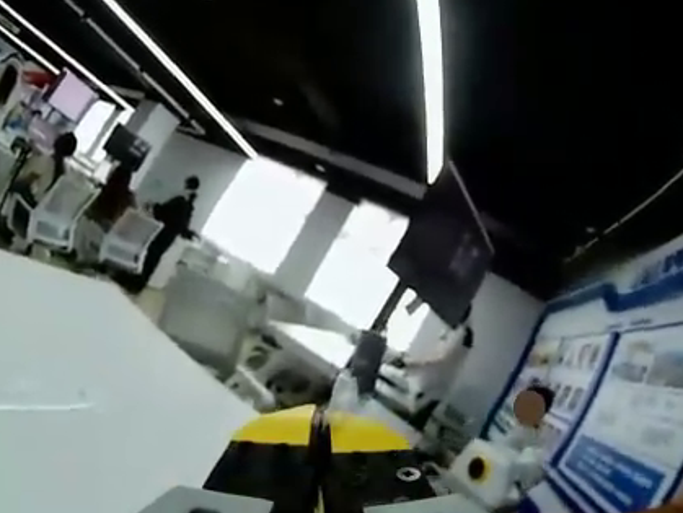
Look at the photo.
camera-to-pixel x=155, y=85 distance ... 4.5 meters.
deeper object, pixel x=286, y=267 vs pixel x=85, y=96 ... Pixel x=286, y=267.
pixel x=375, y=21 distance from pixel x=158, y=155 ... 5.2 meters.
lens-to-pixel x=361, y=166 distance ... 4.4 meters.
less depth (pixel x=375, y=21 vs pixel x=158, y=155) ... Pixel x=375, y=21.
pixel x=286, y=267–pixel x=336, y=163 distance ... 1.7 meters.
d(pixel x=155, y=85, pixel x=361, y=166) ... 3.6 meters.
